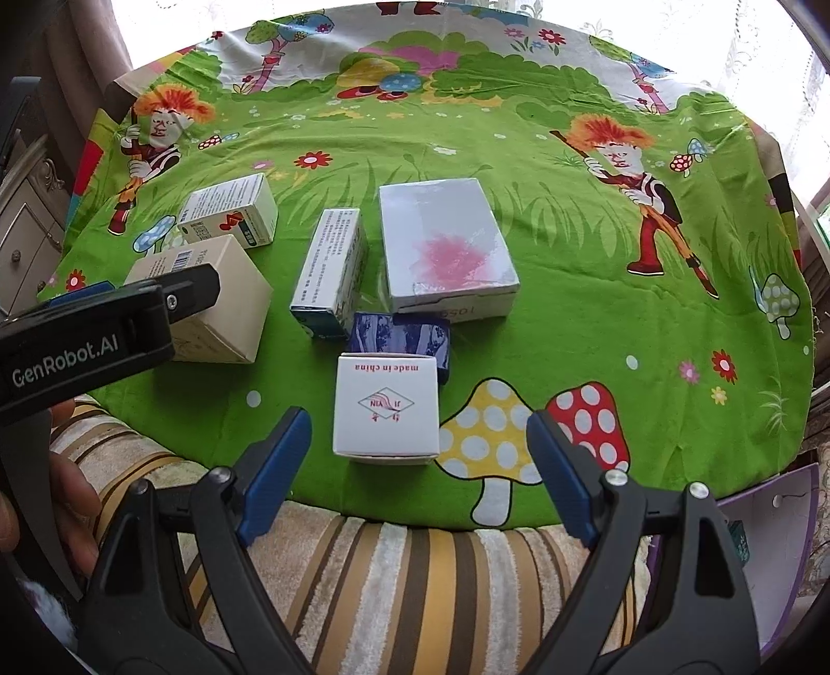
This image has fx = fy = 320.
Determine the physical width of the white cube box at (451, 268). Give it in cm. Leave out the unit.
6.5

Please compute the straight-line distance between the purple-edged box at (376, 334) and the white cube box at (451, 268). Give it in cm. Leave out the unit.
4.9

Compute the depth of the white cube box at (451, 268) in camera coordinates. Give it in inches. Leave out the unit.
6.2

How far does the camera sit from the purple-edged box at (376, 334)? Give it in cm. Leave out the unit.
15.4

